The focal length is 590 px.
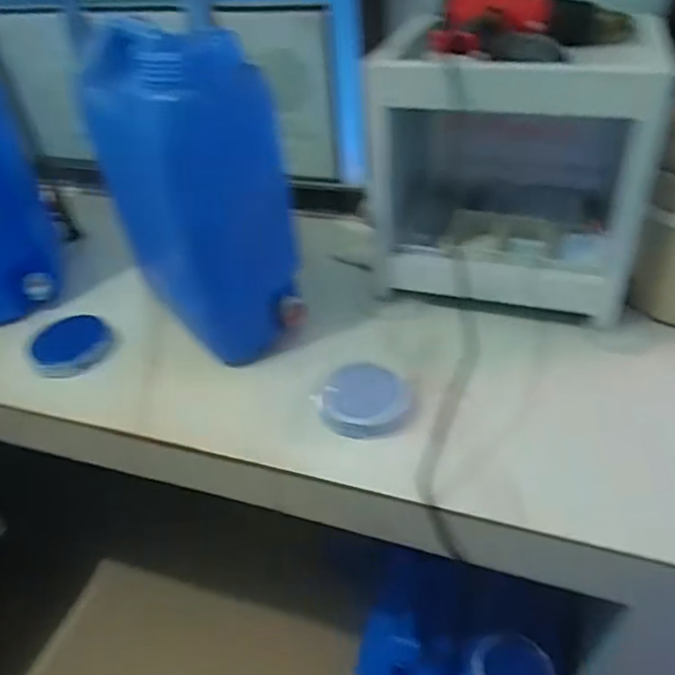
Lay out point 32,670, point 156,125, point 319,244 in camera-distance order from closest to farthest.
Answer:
point 156,125 < point 319,244 < point 32,670

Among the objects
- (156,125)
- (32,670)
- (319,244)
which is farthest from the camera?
(32,670)

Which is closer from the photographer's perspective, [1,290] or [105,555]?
[1,290]

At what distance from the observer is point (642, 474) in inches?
29.54

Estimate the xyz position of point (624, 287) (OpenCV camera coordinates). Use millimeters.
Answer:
(398, -69, 812)

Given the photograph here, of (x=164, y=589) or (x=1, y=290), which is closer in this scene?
(x=1, y=290)

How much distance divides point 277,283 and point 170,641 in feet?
3.40

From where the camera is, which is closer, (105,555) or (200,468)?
(200,468)

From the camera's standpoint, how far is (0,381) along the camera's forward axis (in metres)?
0.84

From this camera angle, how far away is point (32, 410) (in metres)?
0.82

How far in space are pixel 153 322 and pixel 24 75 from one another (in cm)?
62.0

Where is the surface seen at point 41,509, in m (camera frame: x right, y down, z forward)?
(-0.650, 0.377, 1.319)

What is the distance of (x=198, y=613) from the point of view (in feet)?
4.75

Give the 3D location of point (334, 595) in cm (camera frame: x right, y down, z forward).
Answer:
(-0.7, 62.6, 144.4)

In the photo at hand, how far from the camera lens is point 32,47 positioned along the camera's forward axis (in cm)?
113.2

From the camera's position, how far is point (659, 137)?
0.67m

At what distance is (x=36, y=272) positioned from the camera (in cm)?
97.1

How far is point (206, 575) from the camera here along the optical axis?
147.0cm

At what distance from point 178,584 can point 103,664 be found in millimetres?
225

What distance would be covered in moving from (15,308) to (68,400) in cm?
23.3

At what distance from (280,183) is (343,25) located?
0.37 metres

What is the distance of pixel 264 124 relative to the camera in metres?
0.70

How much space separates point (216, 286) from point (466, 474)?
391mm
